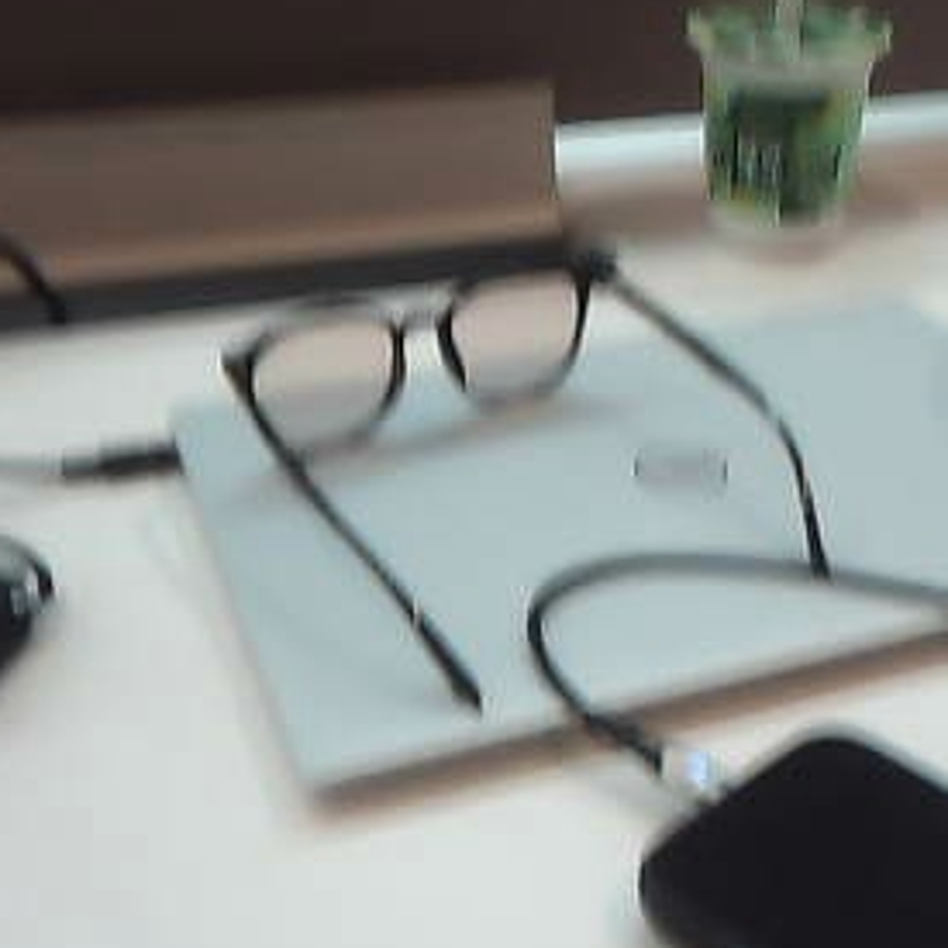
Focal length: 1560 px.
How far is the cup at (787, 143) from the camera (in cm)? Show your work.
True size ≈ 8.7 cm
Endpoints: (787, 36), (787, 232)
Size in the image = 232 - 36 = 196 px
Distance = focal length * true size / size in the image = 1560 * 8.7 / 196 = 69.2 cm
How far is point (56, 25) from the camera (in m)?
0.684
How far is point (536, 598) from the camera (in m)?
0.445
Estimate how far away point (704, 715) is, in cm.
42.8
